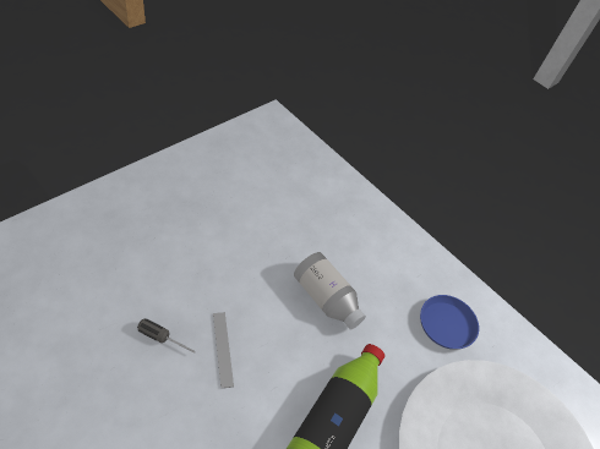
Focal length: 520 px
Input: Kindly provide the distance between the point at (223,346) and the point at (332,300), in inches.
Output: 6.6 inches
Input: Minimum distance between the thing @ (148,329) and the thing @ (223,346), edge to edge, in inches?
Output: 1.2 inches
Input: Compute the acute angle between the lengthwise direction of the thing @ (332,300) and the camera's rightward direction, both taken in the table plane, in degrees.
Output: 52 degrees
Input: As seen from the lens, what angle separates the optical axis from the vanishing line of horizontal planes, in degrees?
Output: 51 degrees
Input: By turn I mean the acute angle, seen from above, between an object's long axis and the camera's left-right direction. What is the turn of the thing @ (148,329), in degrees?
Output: 25 degrees
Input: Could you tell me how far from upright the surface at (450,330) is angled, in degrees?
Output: 90 degrees
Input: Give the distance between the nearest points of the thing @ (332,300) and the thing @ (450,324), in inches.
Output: 3.5 inches
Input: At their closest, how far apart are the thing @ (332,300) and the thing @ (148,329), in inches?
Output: 7.2 inches
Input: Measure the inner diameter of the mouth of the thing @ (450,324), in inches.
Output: 3.4 inches
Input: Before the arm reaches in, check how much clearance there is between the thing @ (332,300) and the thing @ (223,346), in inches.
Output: 4.6 inches
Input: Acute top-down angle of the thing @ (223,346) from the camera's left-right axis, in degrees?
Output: 79 degrees
